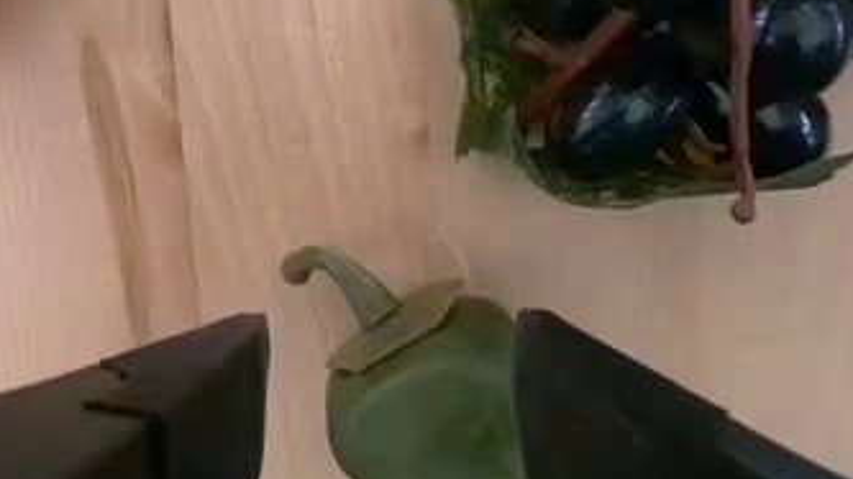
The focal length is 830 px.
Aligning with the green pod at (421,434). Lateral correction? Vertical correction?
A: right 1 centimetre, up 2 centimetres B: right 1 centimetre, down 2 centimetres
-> B: right 1 centimetre, down 2 centimetres
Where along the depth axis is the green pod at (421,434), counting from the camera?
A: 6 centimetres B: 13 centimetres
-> B: 13 centimetres
